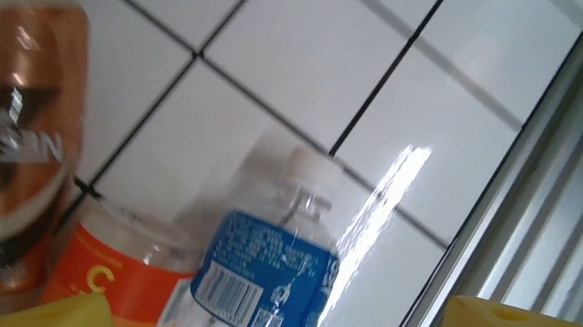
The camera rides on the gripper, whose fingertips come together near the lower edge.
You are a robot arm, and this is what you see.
how much further does the gripper need to advance to be level with the brown-sleeved coffee bottle
Tell me briefly. -> 0.070 metres along the approach axis.
Give the along-axis distance from the fingertip plane to the orange label. Tell me briefly. -> About 0.043 metres, forward only.
Which way should I jog the tool to line it up with the orange label, left or right? Answer in a sentence. -> It's left for the orange label.
Does aligning the hand with the brown-sleeved coffee bottle involve moving right? (yes/no) -> no
